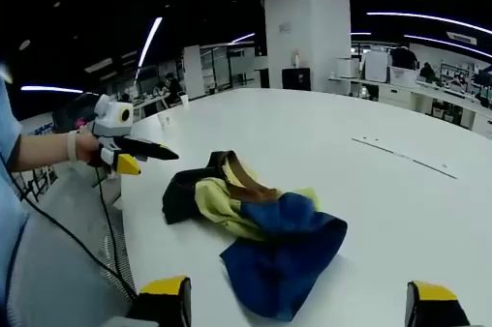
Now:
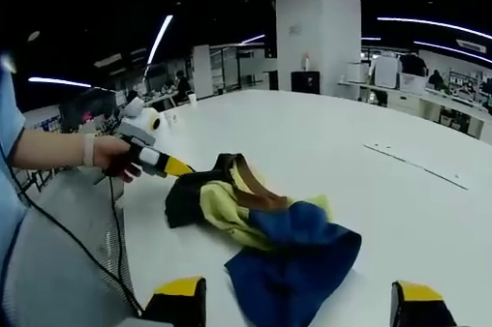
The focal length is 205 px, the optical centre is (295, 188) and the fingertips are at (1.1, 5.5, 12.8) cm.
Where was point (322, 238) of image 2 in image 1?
[308, 226]
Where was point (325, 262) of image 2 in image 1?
[312, 248]
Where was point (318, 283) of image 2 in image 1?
[306, 268]
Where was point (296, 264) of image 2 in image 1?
[285, 251]
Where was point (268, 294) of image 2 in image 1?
[261, 280]
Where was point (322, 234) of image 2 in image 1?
[308, 222]
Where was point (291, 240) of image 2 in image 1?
[280, 229]
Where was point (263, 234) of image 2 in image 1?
[255, 225]
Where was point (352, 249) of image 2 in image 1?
[337, 235]
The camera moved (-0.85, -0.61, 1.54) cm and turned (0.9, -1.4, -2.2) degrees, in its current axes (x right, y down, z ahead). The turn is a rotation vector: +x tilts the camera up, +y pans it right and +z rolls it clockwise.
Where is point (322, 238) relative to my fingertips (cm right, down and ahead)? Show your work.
In image 1: (308, 226)
Lens distortion: small
With the camera's turn undone = (308, 226) rotated by (-0.9, 1.4, 2.2) degrees = (312, 230)
Shift in x = 312 - 322 = -10 px
Pixels from centre = 312 - 295 = 17 px
Depth = (focal length * move right - pixels from centre * move ahead) / shift = (205 * (-0.85) - 17 * 1.54) / (-10) = (-174.25 - 26.18) / (-10) = -200.43 / (-10) = 20.0 cm
Right of the camera ≈ 2.7 cm
Down from the camera ≈ 5.1 cm
Offset = (right, down, depth) - fingertips = (2.7, 5.1, 20.0) - (1.1, 5.5, 12.8) = (1.6, -0.4, 7.2) cm
Is that point where the fingertips would close? no
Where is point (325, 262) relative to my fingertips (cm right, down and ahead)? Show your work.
In image 1: (312, 248)
Lens distortion: too large to triangulate
Depth ≈ 18.3 cm
Right of the camera ≈ 2.9 cm
Down from the camera ≈ 7.0 cm
Offset = (right, down, depth) - fingertips = (2.9, 7.0, 18.3) - (1.1, 5.5, 12.8) = (1.8, 1.5, 5.5) cm
Is that point where the fingertips would close? no
